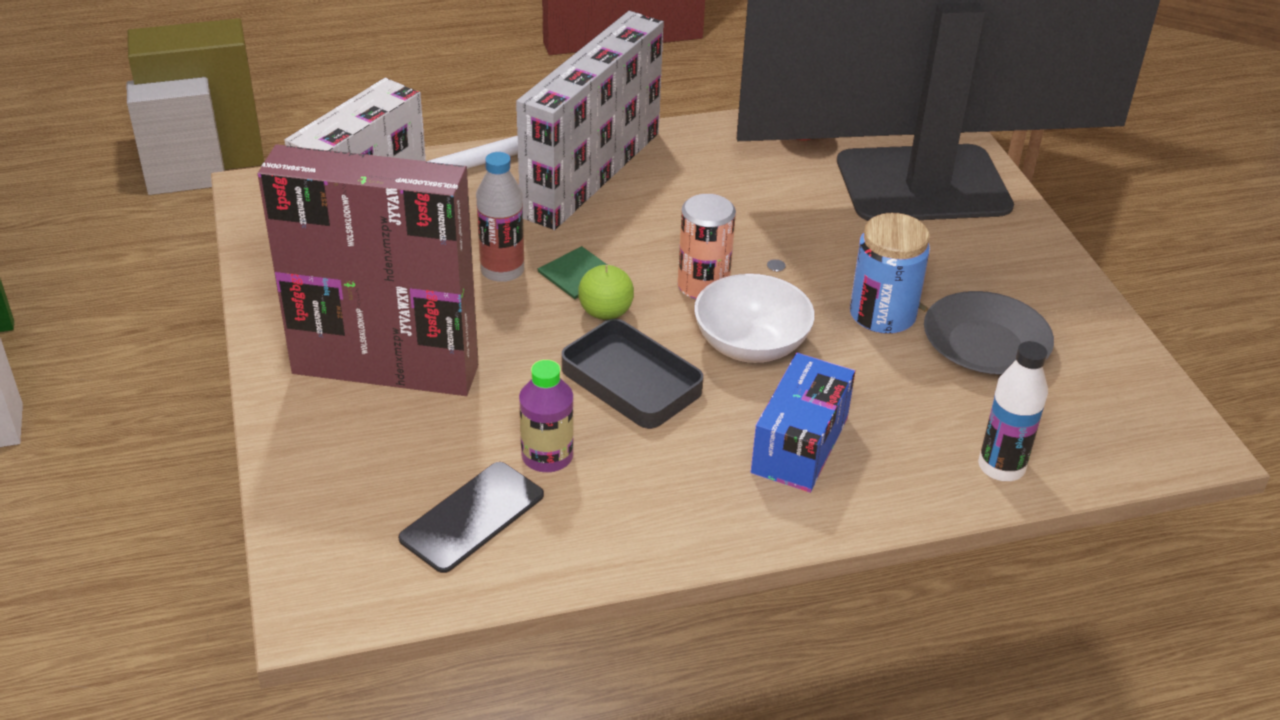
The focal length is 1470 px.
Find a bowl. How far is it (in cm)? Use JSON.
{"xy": [754, 317], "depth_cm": 181.3}
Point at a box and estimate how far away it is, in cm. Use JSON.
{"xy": [802, 422], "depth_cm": 157.6}
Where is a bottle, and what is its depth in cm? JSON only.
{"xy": [546, 419], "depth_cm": 156.0}
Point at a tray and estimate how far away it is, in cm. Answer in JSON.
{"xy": [632, 373], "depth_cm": 173.5}
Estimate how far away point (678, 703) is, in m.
2.46
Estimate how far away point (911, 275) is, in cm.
174.5
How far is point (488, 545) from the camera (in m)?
1.53
